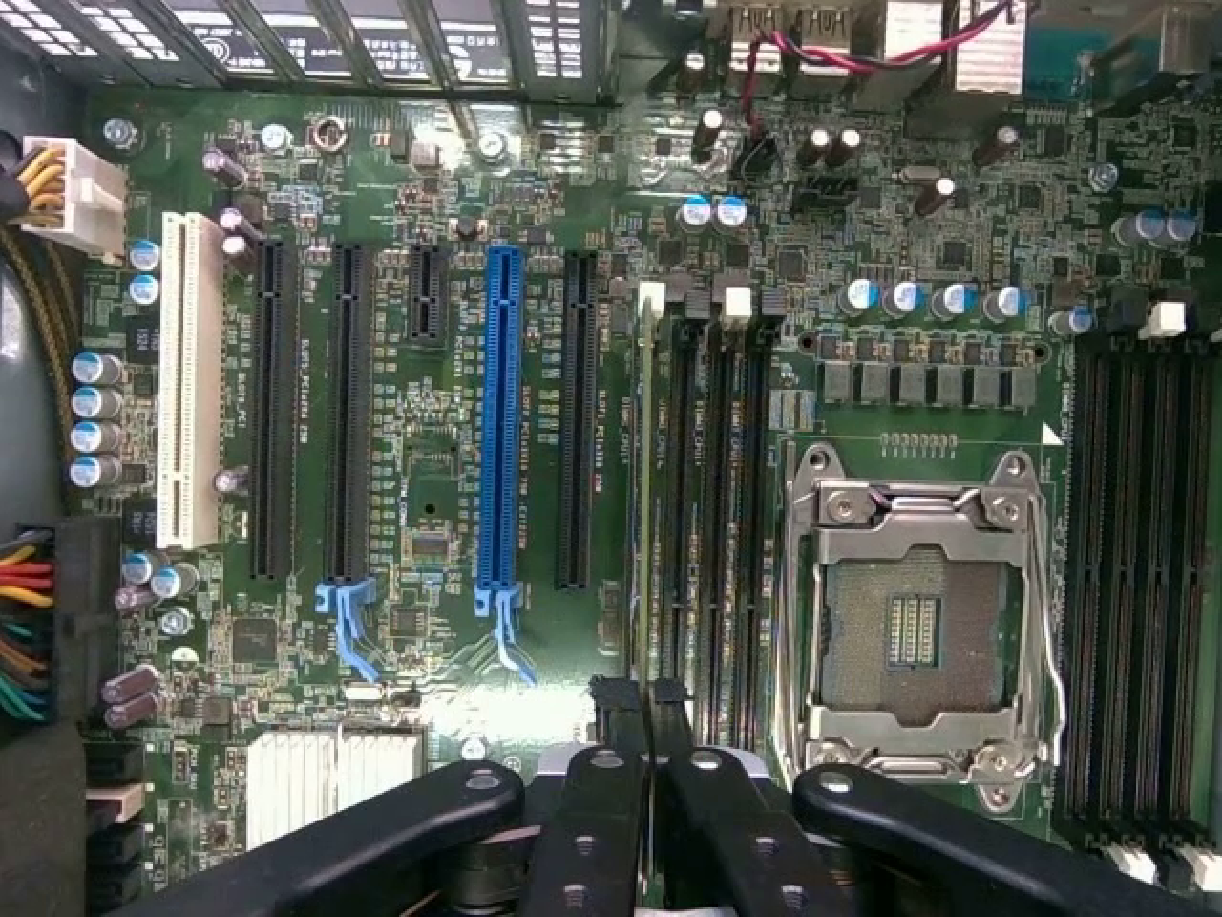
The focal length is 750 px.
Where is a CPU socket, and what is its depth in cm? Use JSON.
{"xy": [913, 602], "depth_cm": 20.8}
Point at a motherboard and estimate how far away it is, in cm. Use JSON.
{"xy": [537, 402], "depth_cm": 20.7}
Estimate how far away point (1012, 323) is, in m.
0.210
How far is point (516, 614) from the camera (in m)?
0.207
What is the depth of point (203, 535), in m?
0.196
